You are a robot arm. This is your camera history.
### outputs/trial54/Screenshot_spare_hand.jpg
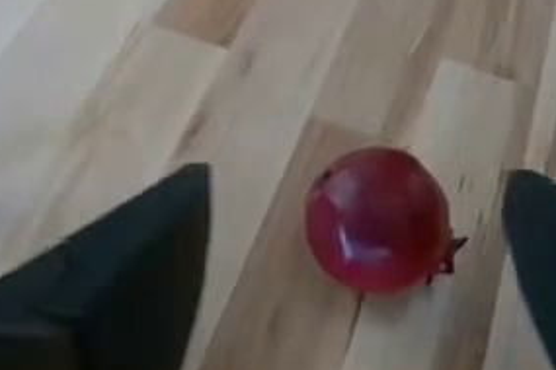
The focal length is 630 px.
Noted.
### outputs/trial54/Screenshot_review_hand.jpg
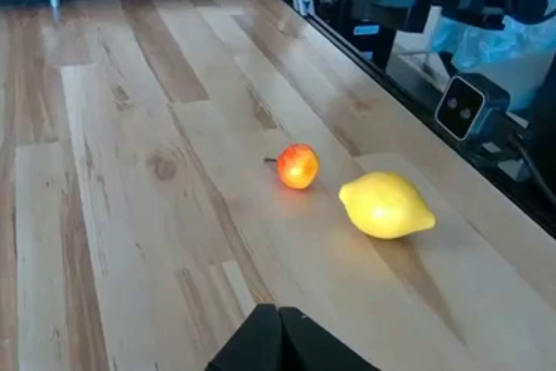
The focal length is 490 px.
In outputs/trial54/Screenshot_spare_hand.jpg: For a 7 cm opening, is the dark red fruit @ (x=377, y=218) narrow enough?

Yes.

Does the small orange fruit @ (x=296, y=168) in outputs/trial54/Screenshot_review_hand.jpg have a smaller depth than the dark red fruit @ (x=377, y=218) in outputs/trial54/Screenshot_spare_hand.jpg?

No.

